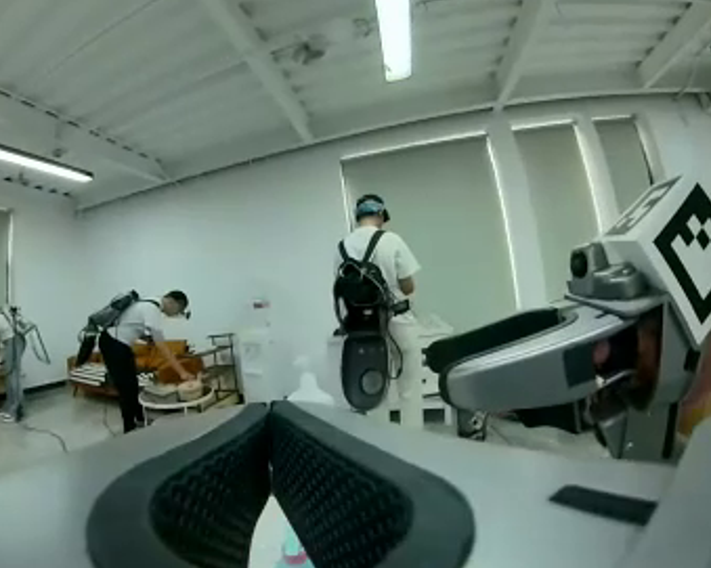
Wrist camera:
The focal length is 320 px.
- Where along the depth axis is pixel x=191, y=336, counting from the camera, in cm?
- approximately 334.9 cm
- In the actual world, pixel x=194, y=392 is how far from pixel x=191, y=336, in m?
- approximately 1.438 m
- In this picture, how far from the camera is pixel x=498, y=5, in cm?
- approximately 170.6 cm
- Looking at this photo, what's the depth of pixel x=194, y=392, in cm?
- approximately 211.3 cm
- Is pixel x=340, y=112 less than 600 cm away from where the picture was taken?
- yes
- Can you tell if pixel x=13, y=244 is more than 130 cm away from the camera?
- yes
